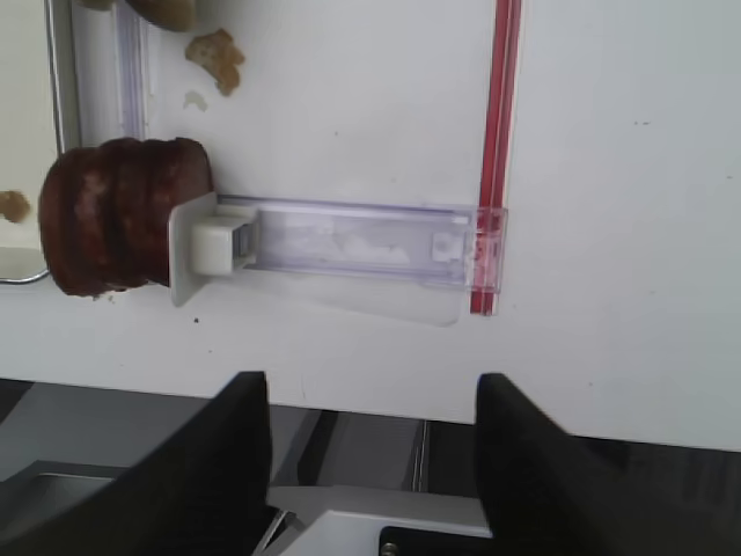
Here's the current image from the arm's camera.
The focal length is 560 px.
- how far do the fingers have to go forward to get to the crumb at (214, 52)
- 164 millimeters
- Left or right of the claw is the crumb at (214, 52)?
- left
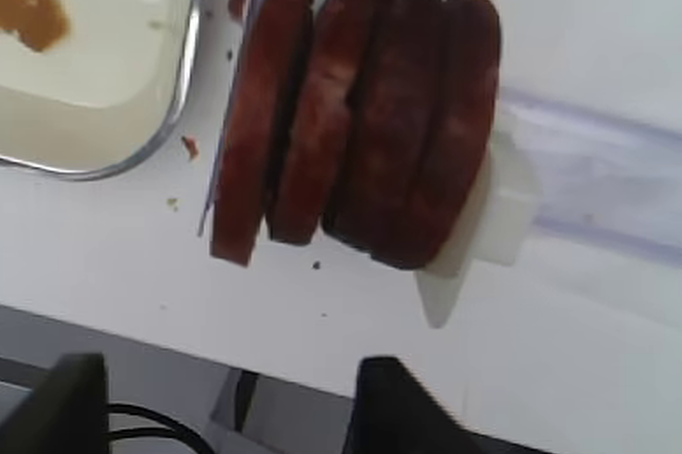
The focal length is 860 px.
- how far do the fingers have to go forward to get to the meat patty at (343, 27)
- 62 millimeters
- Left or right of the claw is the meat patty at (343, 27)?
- right
